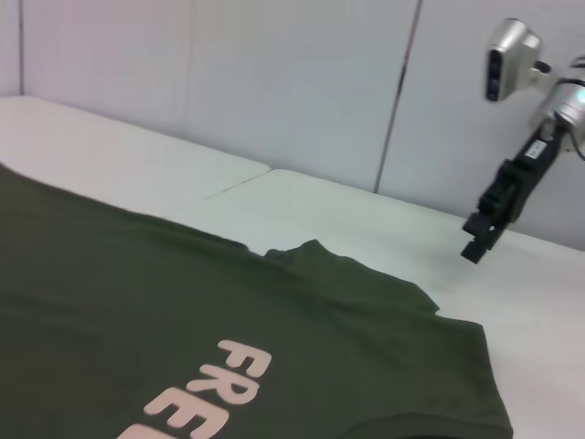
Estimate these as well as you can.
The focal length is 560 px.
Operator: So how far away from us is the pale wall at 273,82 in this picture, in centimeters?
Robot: 94.0
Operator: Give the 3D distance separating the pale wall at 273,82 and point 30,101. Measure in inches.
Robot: 19.9
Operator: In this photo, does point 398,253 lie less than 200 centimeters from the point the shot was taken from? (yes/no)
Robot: Yes.
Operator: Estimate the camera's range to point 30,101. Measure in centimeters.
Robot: 109.9
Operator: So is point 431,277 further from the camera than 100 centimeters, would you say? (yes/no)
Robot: No.
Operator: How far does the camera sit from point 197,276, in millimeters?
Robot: 560
